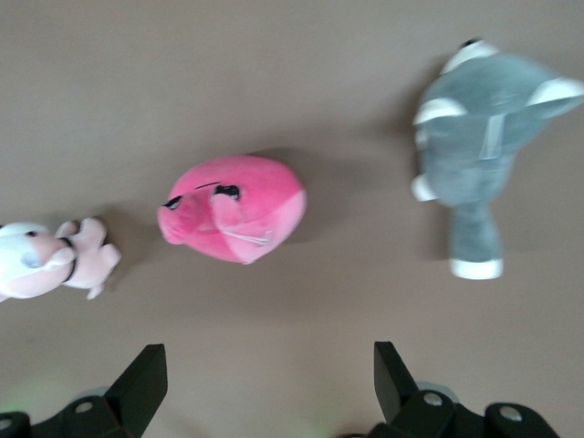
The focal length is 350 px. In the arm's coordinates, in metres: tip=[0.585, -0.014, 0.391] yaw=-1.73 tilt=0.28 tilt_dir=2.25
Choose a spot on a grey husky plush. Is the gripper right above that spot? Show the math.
Grey husky plush: pixel (491, 100)
Spot straight below the gripper: (333, 177)
Offset right in the picture ≈ 0.154 m
Offset up in the picture ≈ 0.109 m
Picture right, in the arm's axes = (cos(yaw), sin(yaw)) = (cos(-1.73), sin(-1.73)) = (-0.159, -0.987)
Picture up, in the arm's axes = (-sin(yaw), cos(yaw)) = (0.987, -0.159)
Move = offset right × picture right + offset up × picture up = 0.154 × (-0.159, -0.987) + 0.109 × (0.987, -0.159) = (0.083, -0.169) m
Goal = tip + move = (0.585, -0.014) + (0.083, -0.169) = (0.668, -0.183) m
Length of the move = √(0.083² + (-0.169)²) = 0.188 m
Lined up (within 0.02 m)? 0.188 ≥ 0.02, so no
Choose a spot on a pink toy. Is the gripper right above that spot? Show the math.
Pink toy: pixel (234, 207)
Spot straight below the gripper: (333, 177)
Offset right in the picture ≈ -0.089 m
Offset up in the picture ≈ 0.006 m, after correcting for the viewing angle (in raw pixels, the point is below the landing spot)
Picture right, in the arm's axes = (cos(yaw), sin(yaw)) = (cos(-1.73), sin(-1.73)) = (-0.159, -0.987)
Picture up, in the arm's axes = (-sin(yaw), cos(yaw)) = (0.987, -0.159)
Move = offset right × picture right + offset up × picture up = -0.089 × (-0.159, -0.987) + 0.006 × (0.987, -0.159) = (0.020, 0.087) m
Goal = tip + move = (0.585, -0.014) + (0.020, 0.087) = (0.605, 0.073) m
Length of the move = √(0.020² + 0.087²) = 0.089 m
Lined up (within 0.02 m)? 0.089 ≥ 0.02, so no
